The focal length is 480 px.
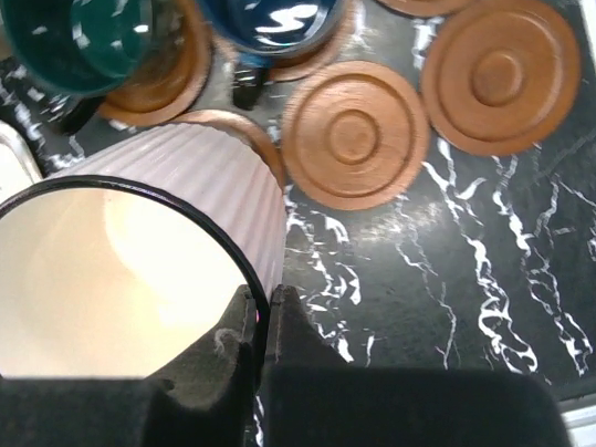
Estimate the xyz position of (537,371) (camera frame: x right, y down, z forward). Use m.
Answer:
(0.206, 0.127, 0.407)

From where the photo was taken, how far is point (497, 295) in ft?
1.288

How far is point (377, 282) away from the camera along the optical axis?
1.297 feet

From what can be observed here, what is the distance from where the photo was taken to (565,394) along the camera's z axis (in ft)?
1.356

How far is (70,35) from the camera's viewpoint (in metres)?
0.319

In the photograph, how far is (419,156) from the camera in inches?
14.09

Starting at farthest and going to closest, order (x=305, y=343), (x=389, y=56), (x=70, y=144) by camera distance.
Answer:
(x=70, y=144) → (x=389, y=56) → (x=305, y=343)

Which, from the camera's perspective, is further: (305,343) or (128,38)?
(128,38)

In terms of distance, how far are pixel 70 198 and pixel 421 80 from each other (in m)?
0.266

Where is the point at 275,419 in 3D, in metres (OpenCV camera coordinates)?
(-0.002, 0.013, 0.032)

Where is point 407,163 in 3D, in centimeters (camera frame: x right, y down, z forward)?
(8.2, -4.5, 36.0)

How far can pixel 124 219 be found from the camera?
7.07 inches

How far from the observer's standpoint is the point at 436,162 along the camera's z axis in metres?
0.369

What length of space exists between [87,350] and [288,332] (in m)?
0.097

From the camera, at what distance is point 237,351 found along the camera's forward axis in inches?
3.52

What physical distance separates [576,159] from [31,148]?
1.394 feet

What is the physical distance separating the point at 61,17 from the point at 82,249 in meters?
0.212

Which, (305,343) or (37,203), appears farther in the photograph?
(37,203)

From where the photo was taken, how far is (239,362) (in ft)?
0.279

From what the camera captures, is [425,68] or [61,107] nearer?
[61,107]

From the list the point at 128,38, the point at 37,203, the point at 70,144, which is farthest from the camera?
the point at 70,144

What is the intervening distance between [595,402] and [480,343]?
124 mm

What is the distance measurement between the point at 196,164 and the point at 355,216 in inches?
9.82
